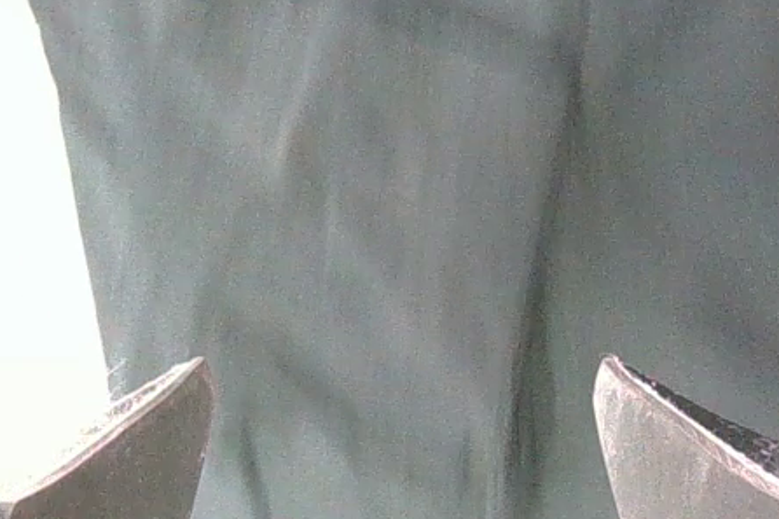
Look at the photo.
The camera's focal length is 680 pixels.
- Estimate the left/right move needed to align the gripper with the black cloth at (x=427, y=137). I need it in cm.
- Right: 0.8 centimeters.
